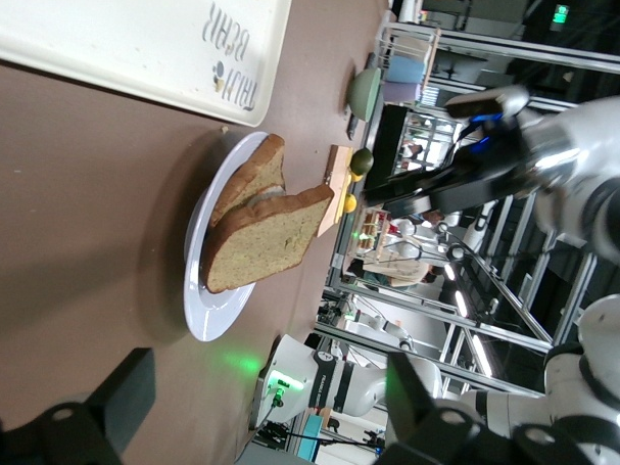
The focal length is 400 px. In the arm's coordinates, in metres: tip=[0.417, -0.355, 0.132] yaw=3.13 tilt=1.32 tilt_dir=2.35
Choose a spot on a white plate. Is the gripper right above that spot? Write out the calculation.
White plate: pixel (210, 311)
Going straight down, the gripper lands at: (8, 281)
Offset right in the image ≈ 0.105 m
Offset up in the image ≈ -0.193 m
Image right, in the arm's axes = (cos(yaw), sin(yaw)) = (cos(3.13), sin(3.13)) = (-1.000, 0.012)
Image up, in the arm's axes = (-sin(yaw), cos(yaw)) = (-0.012, -1.000)
Move = offset right × image right + offset up × image up = 0.105 × (-1.000, 0.012) + (-0.193) × (-0.012, -1.000) = (-0.103, 0.194) m
Target = tip + move = (0.417, -0.355) + (-0.103, 0.194) = (0.314, -0.161) m
Length of the move = √((-0.103)² + 0.194²) = 0.220 m
Lined up (within 0.02 m)? 0.220 ≥ 0.02, so no
